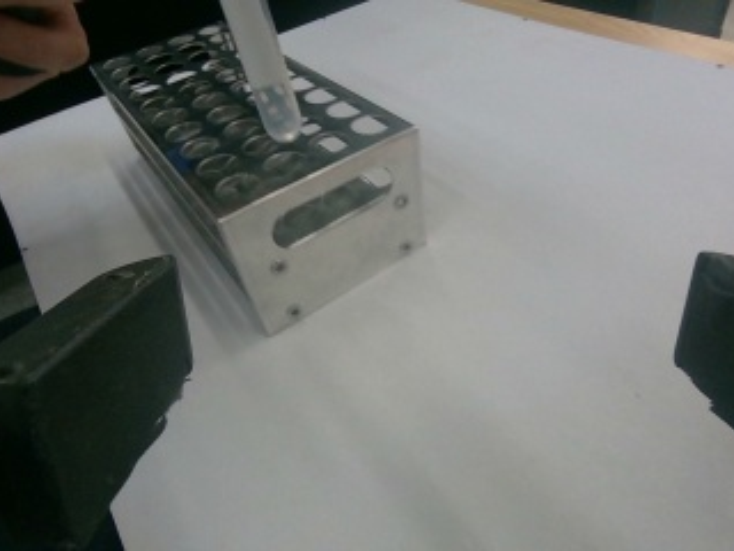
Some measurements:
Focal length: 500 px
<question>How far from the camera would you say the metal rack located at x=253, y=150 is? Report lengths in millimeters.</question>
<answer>238 millimeters</answer>
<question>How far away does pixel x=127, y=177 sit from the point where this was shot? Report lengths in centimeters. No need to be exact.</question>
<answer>39 centimeters</answer>
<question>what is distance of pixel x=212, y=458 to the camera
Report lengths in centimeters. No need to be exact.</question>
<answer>21 centimeters</answer>
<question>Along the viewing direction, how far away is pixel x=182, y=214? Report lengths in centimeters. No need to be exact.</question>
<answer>34 centimeters</answer>
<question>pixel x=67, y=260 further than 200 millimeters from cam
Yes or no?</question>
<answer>yes</answer>
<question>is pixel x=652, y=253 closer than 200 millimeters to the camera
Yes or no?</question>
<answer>no</answer>
